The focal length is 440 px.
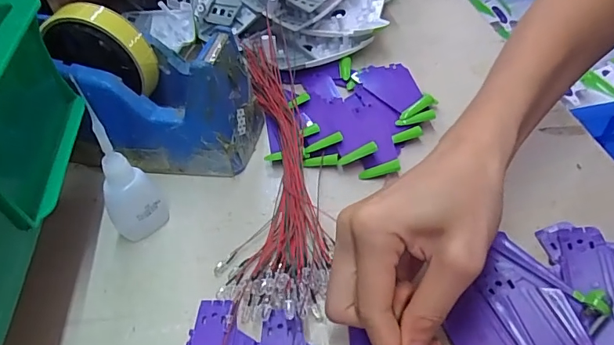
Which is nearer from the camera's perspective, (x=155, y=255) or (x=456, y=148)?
(x=456, y=148)

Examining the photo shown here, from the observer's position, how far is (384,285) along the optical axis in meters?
0.21

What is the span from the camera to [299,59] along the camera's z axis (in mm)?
429

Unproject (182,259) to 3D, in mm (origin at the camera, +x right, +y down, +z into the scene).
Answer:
(-84, 59, 298)

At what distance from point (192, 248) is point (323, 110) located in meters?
0.16

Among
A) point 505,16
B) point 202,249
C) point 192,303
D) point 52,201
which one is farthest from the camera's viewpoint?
point 505,16

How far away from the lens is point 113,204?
0.29 metres

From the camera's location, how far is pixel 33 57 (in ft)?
0.90

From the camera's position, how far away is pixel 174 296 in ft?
0.92

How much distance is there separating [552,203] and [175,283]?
26.2cm

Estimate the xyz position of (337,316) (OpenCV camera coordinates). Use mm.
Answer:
(16, 76, 235)

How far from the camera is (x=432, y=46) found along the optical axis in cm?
45.1

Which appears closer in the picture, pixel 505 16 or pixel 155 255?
pixel 155 255

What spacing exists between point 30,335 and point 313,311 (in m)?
0.17

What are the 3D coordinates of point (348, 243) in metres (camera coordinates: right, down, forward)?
(0.021, 0.037, 0.231)

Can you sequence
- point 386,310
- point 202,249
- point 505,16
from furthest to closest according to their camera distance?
point 505,16, point 202,249, point 386,310

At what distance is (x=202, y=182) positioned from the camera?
34.4 cm

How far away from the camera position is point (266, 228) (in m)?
0.31

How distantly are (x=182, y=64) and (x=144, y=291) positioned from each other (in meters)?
0.18

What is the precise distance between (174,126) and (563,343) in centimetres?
27.5

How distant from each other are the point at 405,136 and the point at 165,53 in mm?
200

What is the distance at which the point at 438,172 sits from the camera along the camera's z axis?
229mm

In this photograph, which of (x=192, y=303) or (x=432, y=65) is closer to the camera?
(x=192, y=303)
